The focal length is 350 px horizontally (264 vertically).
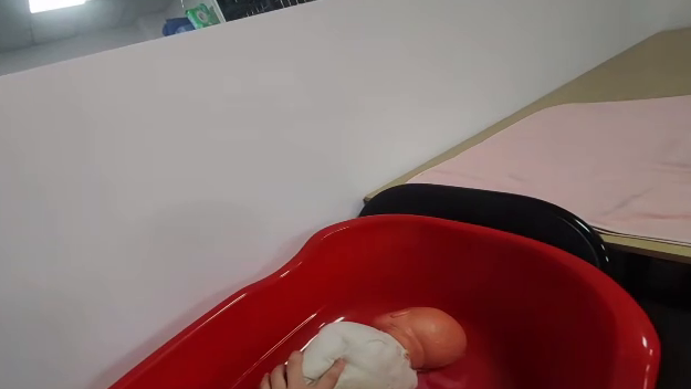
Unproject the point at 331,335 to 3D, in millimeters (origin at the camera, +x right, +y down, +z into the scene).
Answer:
(-23, 269, 501)

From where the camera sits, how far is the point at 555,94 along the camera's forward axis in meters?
1.23

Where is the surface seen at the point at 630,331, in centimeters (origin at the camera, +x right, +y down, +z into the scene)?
(28.5, 19.0, 42.7)

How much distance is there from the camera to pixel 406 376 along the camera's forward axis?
1.686 ft

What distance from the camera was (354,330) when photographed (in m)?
0.51

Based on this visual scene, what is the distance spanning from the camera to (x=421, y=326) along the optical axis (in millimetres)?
549

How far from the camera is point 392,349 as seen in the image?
20.22 inches

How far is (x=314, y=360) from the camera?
467mm

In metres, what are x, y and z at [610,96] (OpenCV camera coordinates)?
(0.811, -0.407, 1.352)

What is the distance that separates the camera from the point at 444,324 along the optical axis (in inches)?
22.43

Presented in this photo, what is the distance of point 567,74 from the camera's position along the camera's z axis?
4.014 feet

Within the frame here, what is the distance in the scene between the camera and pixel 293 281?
2.022 feet
